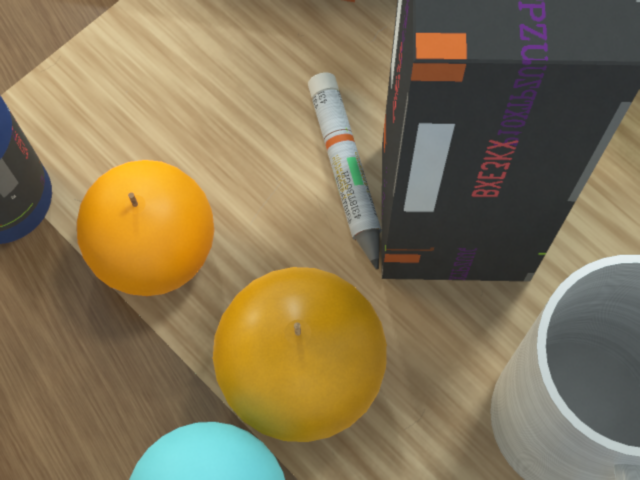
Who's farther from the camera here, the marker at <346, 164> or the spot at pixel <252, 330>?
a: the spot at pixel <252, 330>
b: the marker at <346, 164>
b: the marker at <346, 164>
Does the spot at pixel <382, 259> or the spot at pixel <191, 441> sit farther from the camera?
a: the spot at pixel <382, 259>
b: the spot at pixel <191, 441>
a: the spot at pixel <382, 259>
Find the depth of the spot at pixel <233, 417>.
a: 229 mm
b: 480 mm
b: 480 mm
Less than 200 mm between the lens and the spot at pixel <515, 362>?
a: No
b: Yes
a: No
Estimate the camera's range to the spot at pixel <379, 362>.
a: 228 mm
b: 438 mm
b: 438 mm
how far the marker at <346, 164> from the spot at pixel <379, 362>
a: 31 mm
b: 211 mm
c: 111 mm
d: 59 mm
c: 111 mm
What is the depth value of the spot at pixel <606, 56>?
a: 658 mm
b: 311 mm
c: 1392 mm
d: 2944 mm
b: 311 mm
